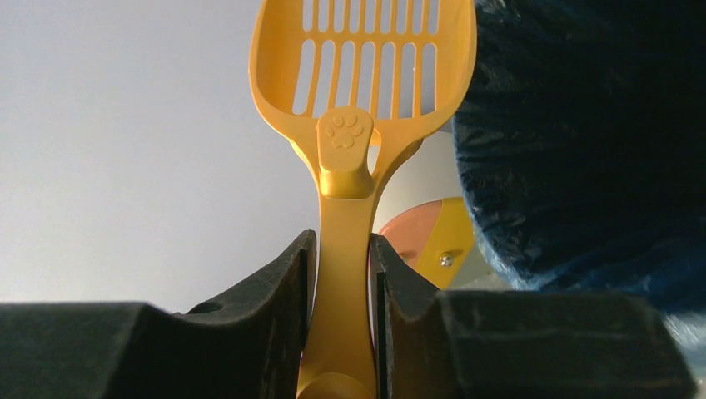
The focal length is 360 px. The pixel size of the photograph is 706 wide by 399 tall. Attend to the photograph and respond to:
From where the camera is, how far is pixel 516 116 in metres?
0.269

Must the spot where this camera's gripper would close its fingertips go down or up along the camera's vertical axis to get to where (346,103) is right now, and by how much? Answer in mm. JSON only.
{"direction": "up", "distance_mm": 68}

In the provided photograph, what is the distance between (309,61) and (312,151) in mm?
69

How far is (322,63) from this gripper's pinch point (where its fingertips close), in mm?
99

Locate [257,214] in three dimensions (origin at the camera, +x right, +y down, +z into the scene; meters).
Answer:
(-0.195, 0.033, 0.690)

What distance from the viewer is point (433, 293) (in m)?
0.084

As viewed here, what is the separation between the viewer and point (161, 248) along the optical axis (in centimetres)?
68.4

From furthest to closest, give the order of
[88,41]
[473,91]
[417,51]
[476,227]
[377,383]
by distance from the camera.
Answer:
[88,41] > [473,91] > [476,227] > [417,51] > [377,383]

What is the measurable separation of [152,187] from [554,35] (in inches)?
24.88

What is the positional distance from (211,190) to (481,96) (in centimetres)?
52.7

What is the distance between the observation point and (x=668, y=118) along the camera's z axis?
27.5 centimetres

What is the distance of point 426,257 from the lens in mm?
545

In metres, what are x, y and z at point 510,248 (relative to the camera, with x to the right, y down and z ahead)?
(0.093, 0.031, 0.222)

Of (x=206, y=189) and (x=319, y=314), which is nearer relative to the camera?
(x=319, y=314)

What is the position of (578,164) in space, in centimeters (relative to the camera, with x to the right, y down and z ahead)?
(16.2, -2.5, 26.6)

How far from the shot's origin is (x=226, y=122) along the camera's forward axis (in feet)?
1.955

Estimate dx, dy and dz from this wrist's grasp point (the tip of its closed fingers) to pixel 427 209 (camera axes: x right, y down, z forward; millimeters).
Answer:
(95, -4, 324)

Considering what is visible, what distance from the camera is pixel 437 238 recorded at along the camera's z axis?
0.519m

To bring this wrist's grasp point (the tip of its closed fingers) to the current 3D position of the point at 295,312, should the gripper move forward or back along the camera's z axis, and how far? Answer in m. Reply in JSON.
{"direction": "back", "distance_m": 0.045}

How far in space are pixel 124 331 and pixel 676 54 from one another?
1.182ft

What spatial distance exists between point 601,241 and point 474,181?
8.6 cm

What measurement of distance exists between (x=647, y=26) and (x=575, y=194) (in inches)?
4.98

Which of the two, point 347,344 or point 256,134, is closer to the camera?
point 347,344

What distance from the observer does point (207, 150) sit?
61.4 centimetres

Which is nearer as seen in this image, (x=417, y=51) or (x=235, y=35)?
(x=417, y=51)

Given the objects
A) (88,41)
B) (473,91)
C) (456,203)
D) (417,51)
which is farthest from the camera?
(88,41)

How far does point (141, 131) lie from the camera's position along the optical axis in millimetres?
585
